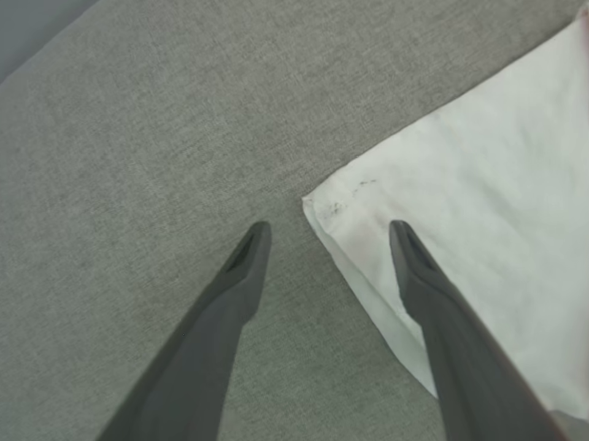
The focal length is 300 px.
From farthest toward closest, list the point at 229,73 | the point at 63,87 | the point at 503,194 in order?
the point at 63,87
the point at 229,73
the point at 503,194

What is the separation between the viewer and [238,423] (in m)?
0.142

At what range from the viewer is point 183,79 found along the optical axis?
0.137 metres

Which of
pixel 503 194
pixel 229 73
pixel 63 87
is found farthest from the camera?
pixel 63 87

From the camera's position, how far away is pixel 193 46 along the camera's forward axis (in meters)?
0.137

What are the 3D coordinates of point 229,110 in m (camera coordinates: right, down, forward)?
(-0.028, -0.049, 0.132)

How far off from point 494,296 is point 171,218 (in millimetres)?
142

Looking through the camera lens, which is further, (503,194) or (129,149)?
(129,149)

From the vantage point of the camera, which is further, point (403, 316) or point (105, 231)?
point (105, 231)

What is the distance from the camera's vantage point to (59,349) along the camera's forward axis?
15.5 cm

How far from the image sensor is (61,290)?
152 mm

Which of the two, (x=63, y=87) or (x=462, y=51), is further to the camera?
(x=63, y=87)

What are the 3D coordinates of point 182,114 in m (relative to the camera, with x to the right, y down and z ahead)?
(-0.050, -0.048, 0.137)

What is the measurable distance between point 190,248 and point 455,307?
0.361ft

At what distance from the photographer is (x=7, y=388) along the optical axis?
0.536 feet

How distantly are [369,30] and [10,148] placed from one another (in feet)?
0.617

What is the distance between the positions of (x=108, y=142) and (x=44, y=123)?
1.64 inches

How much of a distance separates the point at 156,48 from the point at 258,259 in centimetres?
11.9

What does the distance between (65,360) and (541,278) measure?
0.724 feet

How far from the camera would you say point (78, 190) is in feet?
0.487

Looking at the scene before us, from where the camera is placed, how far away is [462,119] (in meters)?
0.113

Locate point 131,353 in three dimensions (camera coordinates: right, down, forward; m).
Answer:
(-0.077, 0.063, 0.147)

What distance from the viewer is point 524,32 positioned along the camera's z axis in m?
0.109
